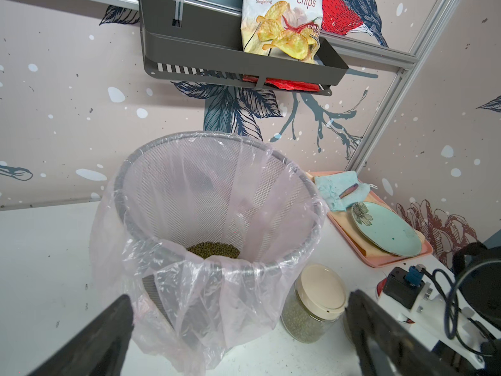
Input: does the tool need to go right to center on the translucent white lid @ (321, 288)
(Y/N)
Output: Y.
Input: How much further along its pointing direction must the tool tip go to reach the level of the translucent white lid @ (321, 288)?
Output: 17.3 centimeters.
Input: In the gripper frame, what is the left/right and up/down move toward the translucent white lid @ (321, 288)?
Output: Right: 13.8 centimeters; down: 21.2 centimeters.
